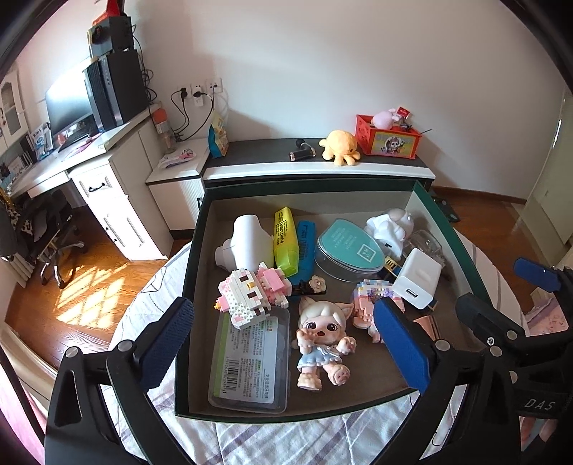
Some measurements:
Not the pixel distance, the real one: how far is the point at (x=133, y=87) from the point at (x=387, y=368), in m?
1.250
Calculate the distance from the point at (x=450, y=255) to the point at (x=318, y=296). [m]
0.158
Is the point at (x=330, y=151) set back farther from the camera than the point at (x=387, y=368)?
Yes
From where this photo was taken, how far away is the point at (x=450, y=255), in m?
0.192
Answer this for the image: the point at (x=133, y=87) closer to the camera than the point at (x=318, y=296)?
No
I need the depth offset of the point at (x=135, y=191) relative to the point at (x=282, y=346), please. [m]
0.652
